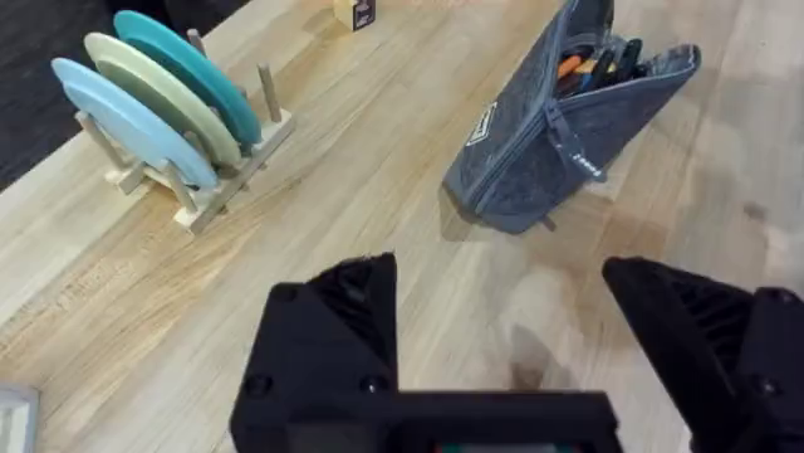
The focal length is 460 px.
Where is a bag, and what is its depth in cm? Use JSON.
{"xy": [553, 151], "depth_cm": 32.0}
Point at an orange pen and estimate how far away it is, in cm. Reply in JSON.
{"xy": [572, 66], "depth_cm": 40.9}
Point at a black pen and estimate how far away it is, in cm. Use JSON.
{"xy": [603, 68], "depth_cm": 40.1}
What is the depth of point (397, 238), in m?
0.349
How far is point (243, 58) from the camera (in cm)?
43.2
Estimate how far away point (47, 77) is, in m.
1.548
